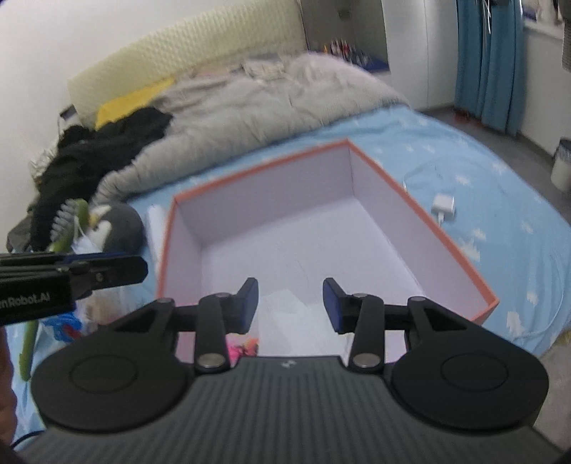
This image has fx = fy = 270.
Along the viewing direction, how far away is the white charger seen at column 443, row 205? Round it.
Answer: The depth is 16 in.
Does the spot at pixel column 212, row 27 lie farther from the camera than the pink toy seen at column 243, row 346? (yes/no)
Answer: yes
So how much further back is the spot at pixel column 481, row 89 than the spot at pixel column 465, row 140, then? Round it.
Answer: About 36 in further away.
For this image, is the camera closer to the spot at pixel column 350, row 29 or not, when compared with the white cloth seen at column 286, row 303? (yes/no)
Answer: no
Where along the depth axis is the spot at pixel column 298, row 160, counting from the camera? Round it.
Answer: About 17 in from the camera.
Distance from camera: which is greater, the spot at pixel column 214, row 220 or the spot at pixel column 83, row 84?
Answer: My answer is the spot at pixel column 83, row 84.
